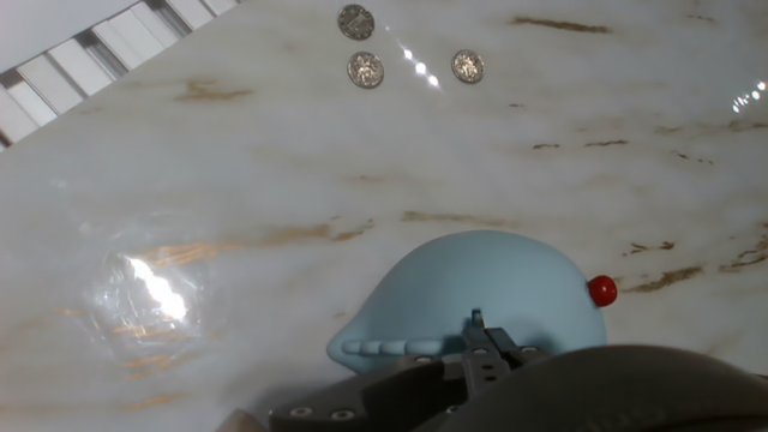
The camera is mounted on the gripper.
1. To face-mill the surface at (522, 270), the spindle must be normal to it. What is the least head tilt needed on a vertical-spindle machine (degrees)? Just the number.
32
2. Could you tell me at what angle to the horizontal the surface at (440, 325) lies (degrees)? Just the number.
54
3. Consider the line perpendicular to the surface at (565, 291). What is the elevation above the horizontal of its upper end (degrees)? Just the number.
75
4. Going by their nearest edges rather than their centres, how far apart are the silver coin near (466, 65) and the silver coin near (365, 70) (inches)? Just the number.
2.0
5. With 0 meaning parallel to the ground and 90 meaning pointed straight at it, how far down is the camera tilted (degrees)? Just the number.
69
